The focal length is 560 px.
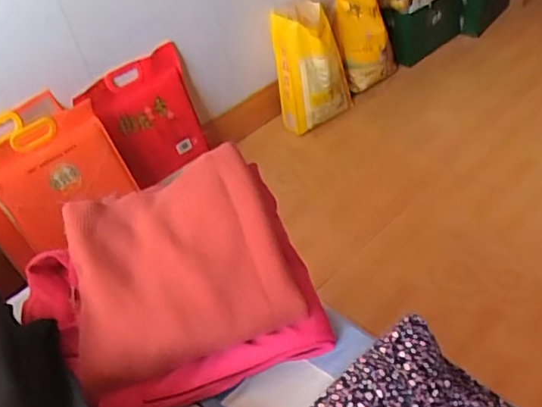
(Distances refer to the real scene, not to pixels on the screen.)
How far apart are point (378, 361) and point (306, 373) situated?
4.23 inches

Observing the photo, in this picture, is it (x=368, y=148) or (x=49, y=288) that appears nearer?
(x=49, y=288)

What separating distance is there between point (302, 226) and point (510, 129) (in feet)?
2.296

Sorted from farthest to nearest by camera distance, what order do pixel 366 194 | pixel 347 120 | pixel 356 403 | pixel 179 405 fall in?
pixel 347 120
pixel 366 194
pixel 179 405
pixel 356 403

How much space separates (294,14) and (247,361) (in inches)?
48.09

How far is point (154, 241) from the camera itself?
2.431ft

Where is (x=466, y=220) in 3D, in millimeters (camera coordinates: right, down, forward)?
(512, 45, 1424)

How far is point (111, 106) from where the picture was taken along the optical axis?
4.793ft

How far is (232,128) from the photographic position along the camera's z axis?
1834 mm

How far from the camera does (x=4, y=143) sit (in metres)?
1.248

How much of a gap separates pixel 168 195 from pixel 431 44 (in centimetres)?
149.7

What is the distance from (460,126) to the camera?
1727 mm

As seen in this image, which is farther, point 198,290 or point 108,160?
point 108,160

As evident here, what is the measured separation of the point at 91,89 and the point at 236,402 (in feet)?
3.116

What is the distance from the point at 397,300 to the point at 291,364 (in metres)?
0.708

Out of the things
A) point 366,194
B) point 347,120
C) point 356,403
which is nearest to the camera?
point 356,403

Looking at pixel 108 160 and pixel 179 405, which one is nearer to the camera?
pixel 179 405

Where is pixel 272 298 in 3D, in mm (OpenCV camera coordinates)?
(3, 116, 679)

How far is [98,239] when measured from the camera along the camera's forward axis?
75.5 cm

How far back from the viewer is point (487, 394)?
0.626 m

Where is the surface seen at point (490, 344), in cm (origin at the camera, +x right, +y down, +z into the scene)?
(51.0, 32.7, 124.2)

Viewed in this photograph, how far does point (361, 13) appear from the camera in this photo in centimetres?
175.5

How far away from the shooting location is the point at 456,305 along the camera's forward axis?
1292 millimetres
